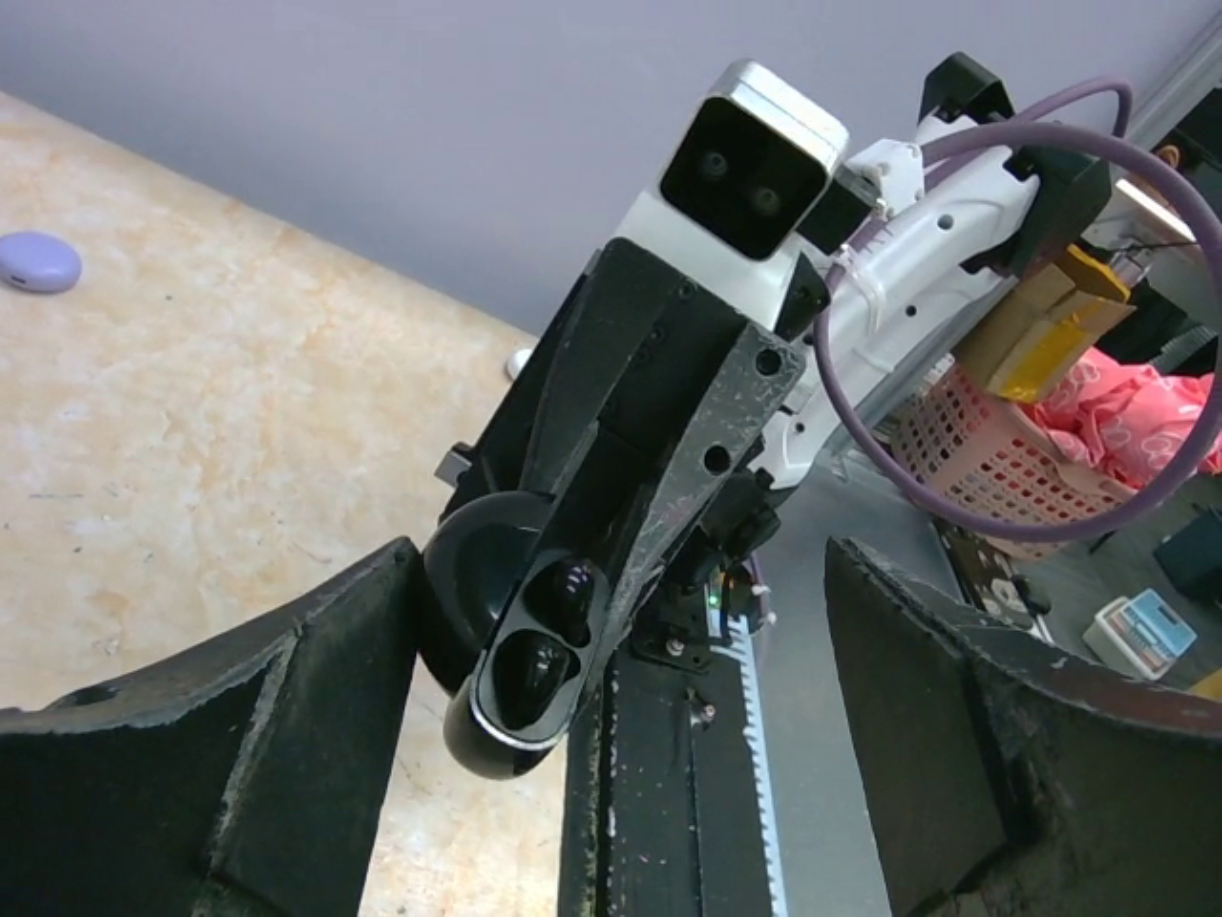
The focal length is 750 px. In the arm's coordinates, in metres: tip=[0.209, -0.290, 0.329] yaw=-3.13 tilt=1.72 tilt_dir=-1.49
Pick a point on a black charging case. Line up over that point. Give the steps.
Black charging case: pixel (520, 669)
Where the gripper would land: (603, 587)
Gap right in the image: about -0.015 m
Gap up in the image: about -0.024 m
Image right, in the arm's axes = (cos(yaw), sin(yaw)) = (cos(-3.13), sin(-3.13)) = (-1.000, -0.012)
Image up, in the arm's axes = (-sin(yaw), cos(yaw)) = (0.012, -1.000)
Move = gap right * image right + gap up * image up = -0.015 * (-1.000, -0.012) + (-0.024) * (0.012, -1.000) = (0.015, 0.024) m
Goal = tip + move = (0.209, -0.290) + (0.015, 0.024) = (0.224, -0.266) m
Distance to move = sqrt(0.015^2 + 0.024^2) = 0.028 m
Lined up before moving (within 0.02 m)? 0.028 >= 0.02, so no
